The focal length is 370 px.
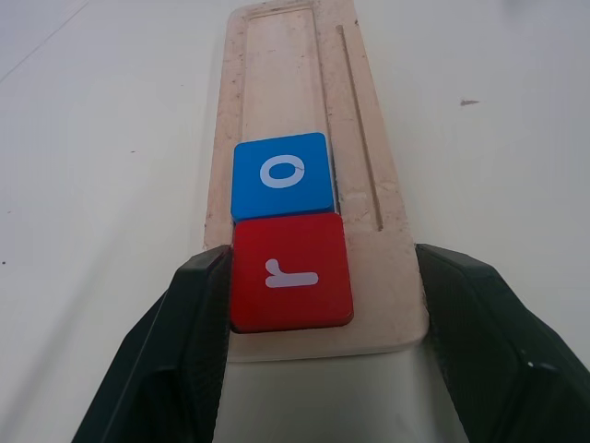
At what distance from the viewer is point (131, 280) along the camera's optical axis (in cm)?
11.4

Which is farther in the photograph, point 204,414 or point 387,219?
point 387,219

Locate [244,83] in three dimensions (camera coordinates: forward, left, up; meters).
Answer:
(0.157, 0.022, 0.061)

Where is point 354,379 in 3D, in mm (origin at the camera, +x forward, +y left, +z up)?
(88, -14, -37)

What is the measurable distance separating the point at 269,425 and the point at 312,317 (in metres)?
0.026

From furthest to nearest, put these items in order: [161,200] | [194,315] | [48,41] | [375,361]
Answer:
[48,41], [161,200], [375,361], [194,315]

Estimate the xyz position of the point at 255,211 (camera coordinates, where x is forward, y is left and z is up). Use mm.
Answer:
(109, 12, 4)

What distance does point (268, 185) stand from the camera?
0.114 meters

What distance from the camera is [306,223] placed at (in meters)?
0.104

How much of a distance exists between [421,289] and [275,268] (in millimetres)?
38

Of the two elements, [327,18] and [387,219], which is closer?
[387,219]

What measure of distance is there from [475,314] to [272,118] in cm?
10.2

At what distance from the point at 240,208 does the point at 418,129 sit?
0.068 m

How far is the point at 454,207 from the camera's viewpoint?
10.8cm

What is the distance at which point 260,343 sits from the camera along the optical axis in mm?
93

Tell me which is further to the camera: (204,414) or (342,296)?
(342,296)

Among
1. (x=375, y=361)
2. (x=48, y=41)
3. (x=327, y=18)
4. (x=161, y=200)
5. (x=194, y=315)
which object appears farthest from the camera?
(x=48, y=41)

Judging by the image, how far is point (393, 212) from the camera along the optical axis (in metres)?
0.107

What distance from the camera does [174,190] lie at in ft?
0.422

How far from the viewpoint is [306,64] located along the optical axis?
15.6 centimetres

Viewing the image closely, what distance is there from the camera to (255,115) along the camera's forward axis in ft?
0.475

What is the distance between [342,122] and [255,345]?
8.3 centimetres
